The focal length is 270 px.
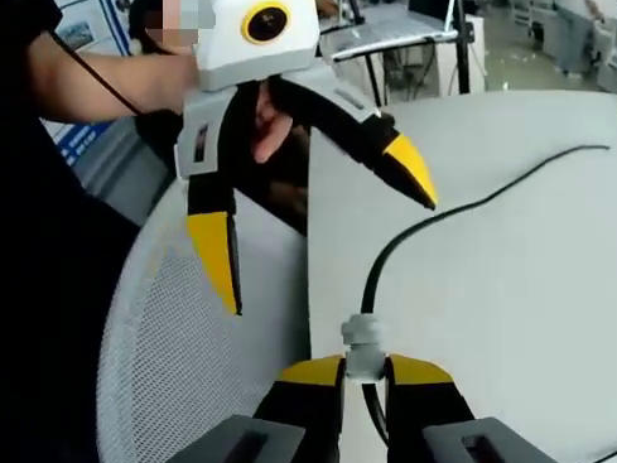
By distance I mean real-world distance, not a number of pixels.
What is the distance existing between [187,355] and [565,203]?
484 mm

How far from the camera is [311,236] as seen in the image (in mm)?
353

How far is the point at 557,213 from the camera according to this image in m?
0.230

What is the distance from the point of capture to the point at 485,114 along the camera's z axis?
1.303 ft

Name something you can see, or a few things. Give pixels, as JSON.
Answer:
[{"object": "mesh chair", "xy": [193, 345]}, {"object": "cable", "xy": [409, 231]}]

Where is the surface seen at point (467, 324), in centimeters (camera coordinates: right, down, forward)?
(14.9, 9.2, 21.2)

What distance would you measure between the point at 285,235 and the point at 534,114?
1.762ft

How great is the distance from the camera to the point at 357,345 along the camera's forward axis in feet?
0.359

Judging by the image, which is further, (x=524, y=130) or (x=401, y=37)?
(x=401, y=37)

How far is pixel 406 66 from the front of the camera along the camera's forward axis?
6.992 feet

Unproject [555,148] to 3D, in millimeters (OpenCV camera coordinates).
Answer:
(409, -145, 289)

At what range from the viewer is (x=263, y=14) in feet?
0.329

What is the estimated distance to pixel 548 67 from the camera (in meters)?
1.739

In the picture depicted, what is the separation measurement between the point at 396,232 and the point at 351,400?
7.78 inches

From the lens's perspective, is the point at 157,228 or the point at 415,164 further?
the point at 157,228

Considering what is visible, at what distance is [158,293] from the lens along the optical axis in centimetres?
22.5

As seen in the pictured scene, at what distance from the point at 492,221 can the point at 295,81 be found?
0.271 metres

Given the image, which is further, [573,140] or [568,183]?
[573,140]
